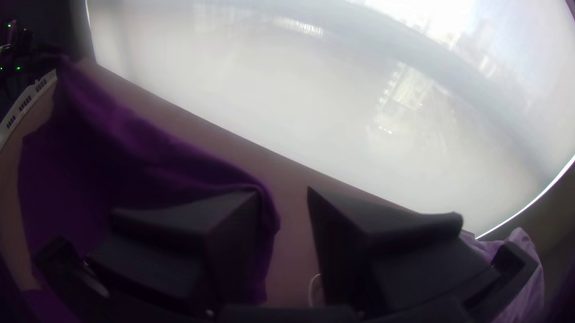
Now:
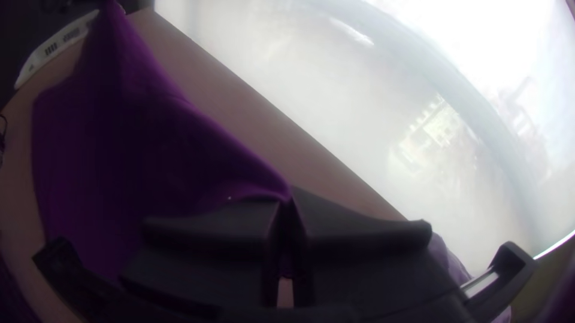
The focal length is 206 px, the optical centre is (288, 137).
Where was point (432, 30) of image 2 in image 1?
out of view
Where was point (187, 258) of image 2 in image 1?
on the gripper
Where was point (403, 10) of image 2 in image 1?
out of view
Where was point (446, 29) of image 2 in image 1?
out of view
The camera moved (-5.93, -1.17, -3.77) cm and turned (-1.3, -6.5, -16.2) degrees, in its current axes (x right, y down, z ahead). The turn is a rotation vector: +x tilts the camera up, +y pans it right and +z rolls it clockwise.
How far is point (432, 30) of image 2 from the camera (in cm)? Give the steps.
Match in image 1: out of view, so can't triangulate
Estimated depth ≈ 23.3 cm
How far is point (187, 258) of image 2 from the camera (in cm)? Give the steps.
Match in image 1: it moves with the camera, so can't triangulate
Estimated depth ≈ 3.5 cm
